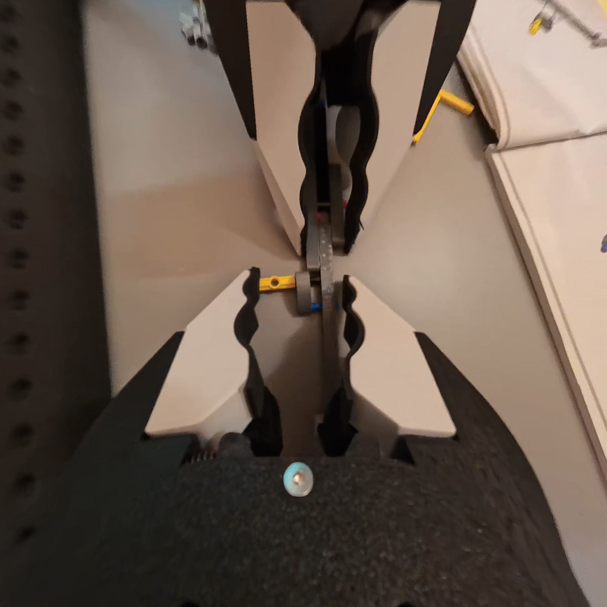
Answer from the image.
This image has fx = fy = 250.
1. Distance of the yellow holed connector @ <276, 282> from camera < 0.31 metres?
yes
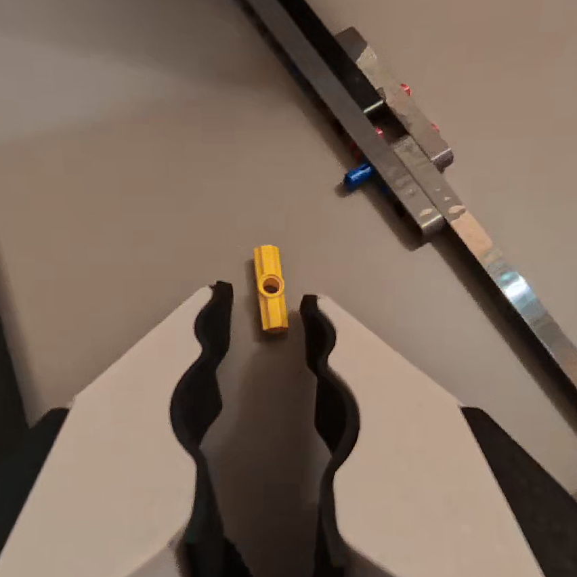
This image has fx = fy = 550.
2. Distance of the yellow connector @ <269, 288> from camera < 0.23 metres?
yes
